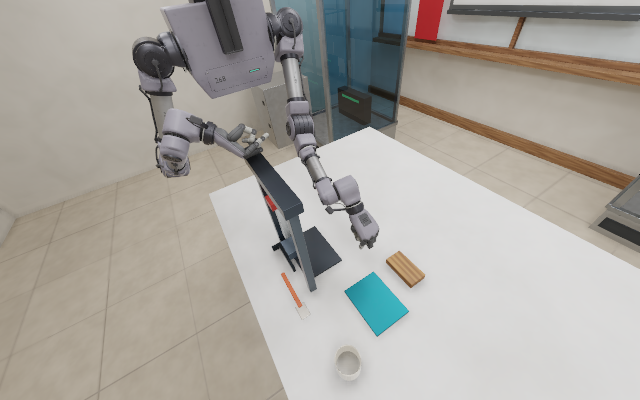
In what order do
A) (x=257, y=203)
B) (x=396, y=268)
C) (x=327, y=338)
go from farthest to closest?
(x=257, y=203) → (x=396, y=268) → (x=327, y=338)

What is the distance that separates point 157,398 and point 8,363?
47.77 inches

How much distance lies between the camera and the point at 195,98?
3.078m

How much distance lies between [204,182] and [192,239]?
91.1 centimetres

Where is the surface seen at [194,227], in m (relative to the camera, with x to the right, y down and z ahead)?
(-1.268, 0.278, 2.382)

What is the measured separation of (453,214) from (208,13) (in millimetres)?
1178

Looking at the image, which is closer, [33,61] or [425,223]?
[425,223]

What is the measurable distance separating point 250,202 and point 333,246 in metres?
0.543

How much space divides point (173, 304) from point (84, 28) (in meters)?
2.760

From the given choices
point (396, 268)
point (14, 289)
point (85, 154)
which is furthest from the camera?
point (85, 154)

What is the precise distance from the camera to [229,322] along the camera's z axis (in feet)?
5.473

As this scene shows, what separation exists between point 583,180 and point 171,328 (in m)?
3.814

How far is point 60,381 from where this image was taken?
1.515 m

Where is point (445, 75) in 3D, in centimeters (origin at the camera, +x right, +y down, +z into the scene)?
(166.4, -165.0, 312.6)

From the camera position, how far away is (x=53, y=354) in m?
1.640

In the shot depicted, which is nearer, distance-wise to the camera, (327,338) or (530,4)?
(327,338)

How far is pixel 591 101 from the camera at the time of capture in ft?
6.910

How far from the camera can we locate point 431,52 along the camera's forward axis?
3.154 m

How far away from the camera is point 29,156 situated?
257.3cm

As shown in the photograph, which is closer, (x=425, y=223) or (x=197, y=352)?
(x=425, y=223)

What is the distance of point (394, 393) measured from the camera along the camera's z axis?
0.649 meters

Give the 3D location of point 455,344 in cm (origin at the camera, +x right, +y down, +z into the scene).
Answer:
(41.1, 43.8, 71.5)

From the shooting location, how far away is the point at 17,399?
1469mm
